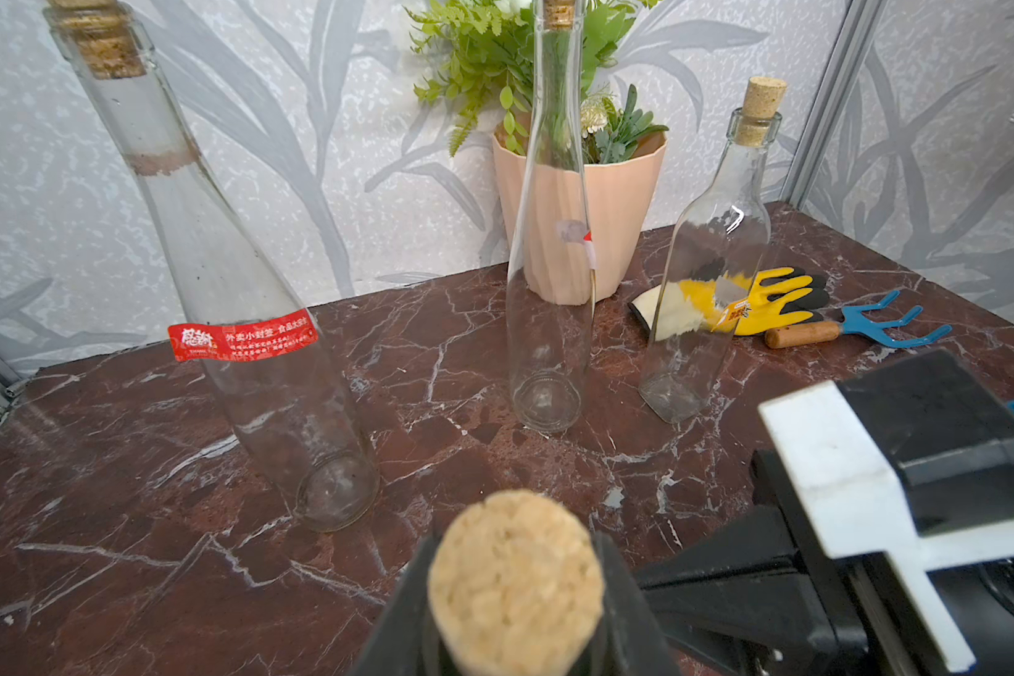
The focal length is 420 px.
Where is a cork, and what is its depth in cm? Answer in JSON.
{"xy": [515, 582], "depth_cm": 6.6}
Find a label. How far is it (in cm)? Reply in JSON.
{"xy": [239, 343], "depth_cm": 22.4}
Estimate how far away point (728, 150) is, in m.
0.285
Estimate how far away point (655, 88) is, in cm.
60.1
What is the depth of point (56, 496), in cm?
36.3
